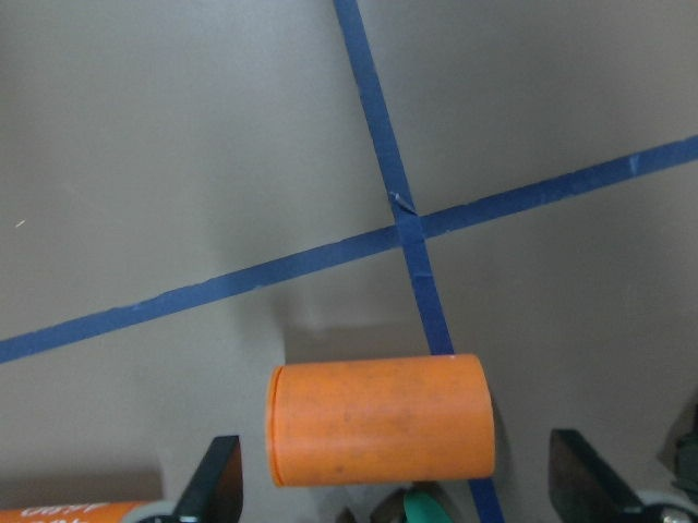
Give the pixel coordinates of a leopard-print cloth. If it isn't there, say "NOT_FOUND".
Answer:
NOT_FOUND
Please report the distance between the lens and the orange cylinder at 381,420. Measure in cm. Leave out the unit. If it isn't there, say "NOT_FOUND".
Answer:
18.2
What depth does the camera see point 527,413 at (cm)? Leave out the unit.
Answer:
21.8
